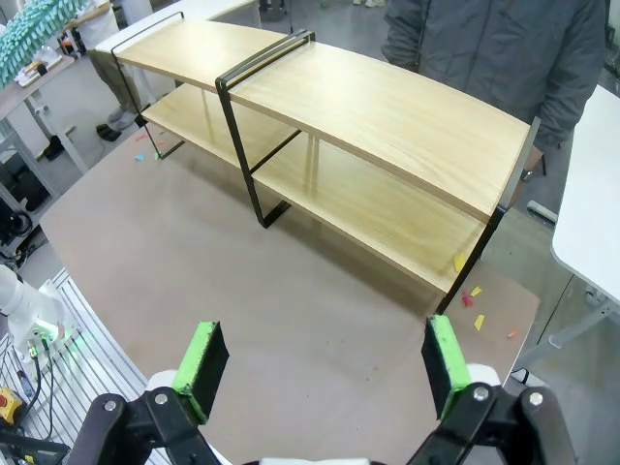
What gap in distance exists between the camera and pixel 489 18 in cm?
50.7

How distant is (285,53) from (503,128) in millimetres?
359

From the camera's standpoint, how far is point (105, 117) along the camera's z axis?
254.0 cm

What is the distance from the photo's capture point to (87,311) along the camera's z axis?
2.694 ft

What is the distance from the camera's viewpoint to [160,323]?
645 millimetres

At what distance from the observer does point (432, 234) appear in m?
0.528

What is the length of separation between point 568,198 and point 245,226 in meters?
0.829

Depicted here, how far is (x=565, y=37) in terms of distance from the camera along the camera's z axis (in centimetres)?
43.8

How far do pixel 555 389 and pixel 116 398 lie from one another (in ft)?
5.556

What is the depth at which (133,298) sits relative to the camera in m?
0.678

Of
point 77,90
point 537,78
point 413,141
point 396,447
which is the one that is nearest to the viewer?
point 413,141

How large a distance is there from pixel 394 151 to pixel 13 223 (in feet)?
7.847

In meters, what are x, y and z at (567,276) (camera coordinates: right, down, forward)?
(1.368, 0.198, 1.505)

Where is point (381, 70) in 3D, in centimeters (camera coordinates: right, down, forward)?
(10.7, -25.6, 48.1)

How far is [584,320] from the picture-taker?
31.91 inches

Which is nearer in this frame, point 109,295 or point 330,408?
point 330,408

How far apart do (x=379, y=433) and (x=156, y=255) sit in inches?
23.10

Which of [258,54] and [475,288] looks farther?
[475,288]

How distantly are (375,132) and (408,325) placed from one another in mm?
370

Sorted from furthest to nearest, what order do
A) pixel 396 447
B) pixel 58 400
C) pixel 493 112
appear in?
pixel 58 400, pixel 396 447, pixel 493 112

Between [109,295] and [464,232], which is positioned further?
[109,295]

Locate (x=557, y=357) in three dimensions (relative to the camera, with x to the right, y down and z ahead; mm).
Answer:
(1130, 543, 1252)

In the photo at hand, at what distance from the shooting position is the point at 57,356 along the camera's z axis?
0.741m
